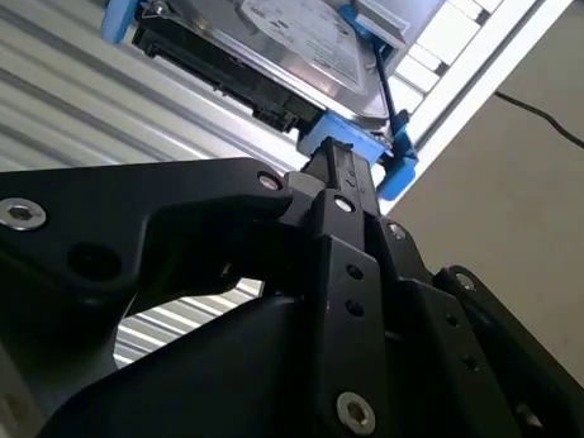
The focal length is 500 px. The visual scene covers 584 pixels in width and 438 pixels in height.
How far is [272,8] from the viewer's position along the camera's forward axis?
0.209m

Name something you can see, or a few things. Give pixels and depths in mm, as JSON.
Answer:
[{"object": "blue bracket", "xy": [342, 132], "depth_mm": 175}]

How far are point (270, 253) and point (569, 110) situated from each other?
128.6cm

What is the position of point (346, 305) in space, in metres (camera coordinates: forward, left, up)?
(0.087, -0.009, -0.015)

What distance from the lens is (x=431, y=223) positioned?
1.387 meters

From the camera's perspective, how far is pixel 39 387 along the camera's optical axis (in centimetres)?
6.6

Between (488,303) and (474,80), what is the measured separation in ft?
0.829

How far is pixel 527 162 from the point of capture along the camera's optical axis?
1.260 meters

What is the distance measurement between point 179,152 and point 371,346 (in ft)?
1.007

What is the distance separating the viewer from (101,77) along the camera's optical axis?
33.4cm

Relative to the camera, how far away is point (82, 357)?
7.3 cm

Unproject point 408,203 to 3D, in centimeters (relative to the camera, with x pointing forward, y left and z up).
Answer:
(134.7, -31.7, 4.3)

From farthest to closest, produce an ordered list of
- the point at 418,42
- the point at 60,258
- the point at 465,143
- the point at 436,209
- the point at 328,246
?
the point at 436,209, the point at 465,143, the point at 418,42, the point at 328,246, the point at 60,258

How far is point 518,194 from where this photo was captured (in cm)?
131.8

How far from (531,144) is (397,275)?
128.1 centimetres

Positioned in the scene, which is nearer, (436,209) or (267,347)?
(267,347)

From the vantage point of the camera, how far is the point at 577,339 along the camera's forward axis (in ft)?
5.459
